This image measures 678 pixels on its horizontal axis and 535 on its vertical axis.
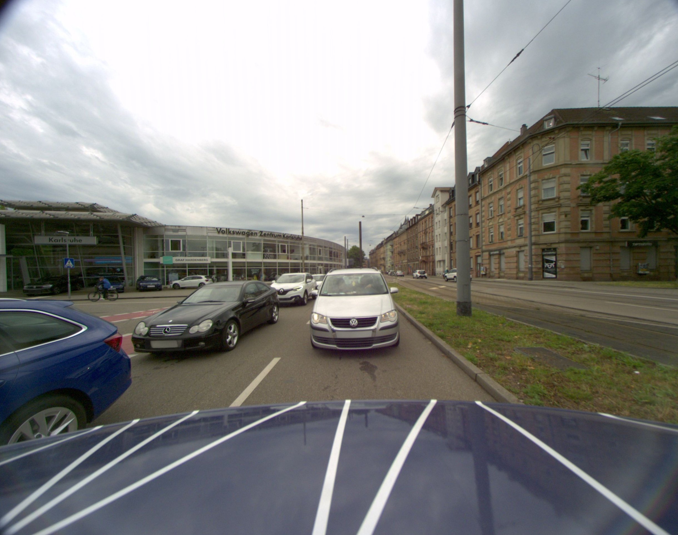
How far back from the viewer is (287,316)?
32.7 ft

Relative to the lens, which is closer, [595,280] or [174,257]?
[595,280]

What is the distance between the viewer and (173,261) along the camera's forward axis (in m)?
29.8

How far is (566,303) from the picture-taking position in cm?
1115

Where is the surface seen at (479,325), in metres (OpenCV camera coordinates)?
(3.80, 1.58, 6.67)

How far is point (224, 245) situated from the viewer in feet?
117

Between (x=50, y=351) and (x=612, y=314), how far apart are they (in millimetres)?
13405

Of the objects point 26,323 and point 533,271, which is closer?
point 26,323

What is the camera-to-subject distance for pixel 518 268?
28.9 m

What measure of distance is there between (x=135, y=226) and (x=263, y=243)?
1341 cm

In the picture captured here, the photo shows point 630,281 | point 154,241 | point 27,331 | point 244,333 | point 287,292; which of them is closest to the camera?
point 27,331

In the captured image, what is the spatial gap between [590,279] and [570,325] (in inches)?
1002

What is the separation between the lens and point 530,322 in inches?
297

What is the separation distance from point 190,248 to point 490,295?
35185mm

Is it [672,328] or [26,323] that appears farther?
[672,328]

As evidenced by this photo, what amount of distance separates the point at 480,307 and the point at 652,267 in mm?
29183

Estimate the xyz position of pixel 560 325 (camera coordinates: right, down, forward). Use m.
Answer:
(6.30, 1.65, 6.95)

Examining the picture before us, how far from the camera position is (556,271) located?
2500 cm

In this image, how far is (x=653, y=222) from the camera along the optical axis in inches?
695

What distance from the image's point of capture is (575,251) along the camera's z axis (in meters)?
24.2

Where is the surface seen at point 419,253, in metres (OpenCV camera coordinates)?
(22.15, -3.90, 69.27)

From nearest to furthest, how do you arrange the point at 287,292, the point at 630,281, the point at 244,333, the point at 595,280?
1. the point at 244,333
2. the point at 287,292
3. the point at 630,281
4. the point at 595,280

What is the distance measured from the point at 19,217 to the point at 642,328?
41155 millimetres
